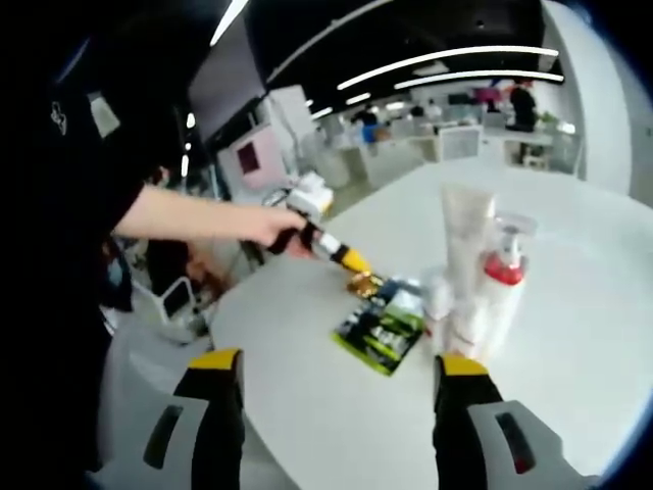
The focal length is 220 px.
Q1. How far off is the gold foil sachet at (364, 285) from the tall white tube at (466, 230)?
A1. ~228 millimetres

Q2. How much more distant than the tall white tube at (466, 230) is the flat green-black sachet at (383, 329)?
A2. It's 111 millimetres deeper.

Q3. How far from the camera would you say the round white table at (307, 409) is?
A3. Maybe 214 millimetres.

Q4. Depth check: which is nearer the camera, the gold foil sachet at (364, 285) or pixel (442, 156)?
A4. Closer: the gold foil sachet at (364, 285)

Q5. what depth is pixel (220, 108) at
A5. It's roughly 539 millimetres from the lens.

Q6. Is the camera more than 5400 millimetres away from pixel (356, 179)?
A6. No.

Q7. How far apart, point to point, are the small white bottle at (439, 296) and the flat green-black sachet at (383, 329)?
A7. About 133 millimetres apart.

